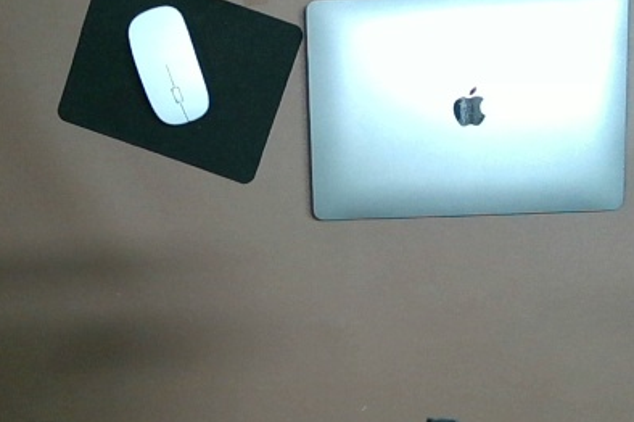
[request] If the photo were rotated 180 degrees, which side of the mouse seen at (160, 37) would the apple logo seen at (467, 107) be on, right or left?
[reply] Left.
[request] With a barrier placed midway between the apple logo seen at (467, 107) and the mouse seen at (160, 37), which side of it in the image, right or left, would the arm reach to grab the apple logo seen at (467, 107)?
[reply] Right.
[request] Reading the photo row by row from the bottom, which of the mouse seen at (160, 37) or the apple logo seen at (467, 107) would you reach first?
[reply] The apple logo.
